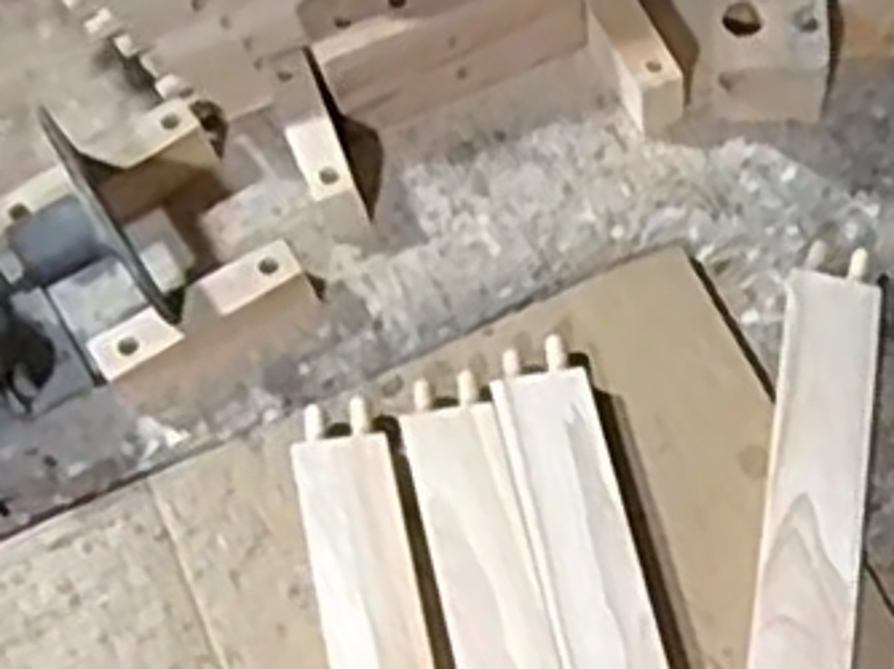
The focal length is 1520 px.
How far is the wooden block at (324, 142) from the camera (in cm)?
78.1
